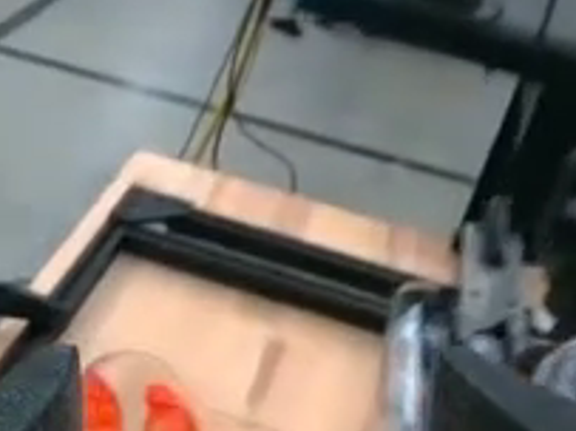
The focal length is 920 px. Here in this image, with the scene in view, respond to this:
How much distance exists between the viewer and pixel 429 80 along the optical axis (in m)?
3.67

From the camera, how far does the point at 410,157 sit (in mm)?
3036

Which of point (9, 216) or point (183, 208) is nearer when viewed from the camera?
point (183, 208)

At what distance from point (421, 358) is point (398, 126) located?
2.74 meters

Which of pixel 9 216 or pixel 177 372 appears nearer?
pixel 177 372

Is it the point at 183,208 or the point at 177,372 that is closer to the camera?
the point at 177,372

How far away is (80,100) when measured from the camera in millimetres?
2891

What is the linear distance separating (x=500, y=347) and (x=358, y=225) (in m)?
0.32

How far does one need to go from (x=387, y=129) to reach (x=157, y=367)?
2622 millimetres

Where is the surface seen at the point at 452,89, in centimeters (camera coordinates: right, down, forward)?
(61.9, -48.6, 365.9)

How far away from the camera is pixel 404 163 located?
9.774ft

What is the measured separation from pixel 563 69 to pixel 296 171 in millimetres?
1749

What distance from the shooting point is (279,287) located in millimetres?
744

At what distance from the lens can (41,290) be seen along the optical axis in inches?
25.72

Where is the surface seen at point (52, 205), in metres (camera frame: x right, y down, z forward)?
(-0.613, -0.026, 2.333)

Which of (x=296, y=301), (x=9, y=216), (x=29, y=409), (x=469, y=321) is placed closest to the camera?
(x=29, y=409)

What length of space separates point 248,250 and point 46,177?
179.0 cm

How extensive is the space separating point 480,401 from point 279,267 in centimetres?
67.7

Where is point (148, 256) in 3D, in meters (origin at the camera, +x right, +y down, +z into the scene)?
(-0.116, 0.034, 0.750)

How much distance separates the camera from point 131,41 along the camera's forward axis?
3.40 meters

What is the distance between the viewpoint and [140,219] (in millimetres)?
763

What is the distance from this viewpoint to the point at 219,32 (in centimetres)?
368.7

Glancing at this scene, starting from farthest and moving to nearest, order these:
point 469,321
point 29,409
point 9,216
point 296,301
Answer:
point 9,216 → point 296,301 → point 469,321 → point 29,409
